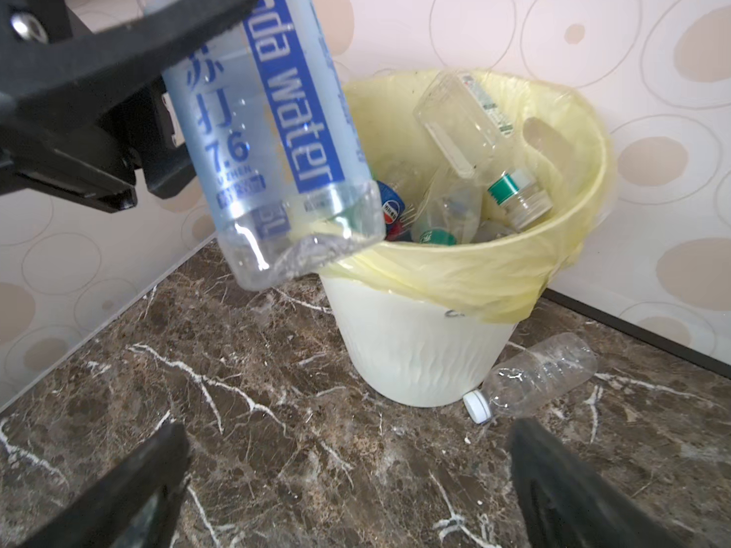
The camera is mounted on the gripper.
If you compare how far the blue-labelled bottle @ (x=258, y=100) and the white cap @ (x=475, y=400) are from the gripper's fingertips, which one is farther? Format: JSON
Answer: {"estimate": "white cap"}
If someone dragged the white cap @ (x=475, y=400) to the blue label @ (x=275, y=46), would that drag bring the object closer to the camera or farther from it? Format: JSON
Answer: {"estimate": "closer"}
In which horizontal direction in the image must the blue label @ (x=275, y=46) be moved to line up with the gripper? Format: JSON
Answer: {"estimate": "right"}
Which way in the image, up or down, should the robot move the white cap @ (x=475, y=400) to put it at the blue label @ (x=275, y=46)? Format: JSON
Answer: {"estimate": "up"}
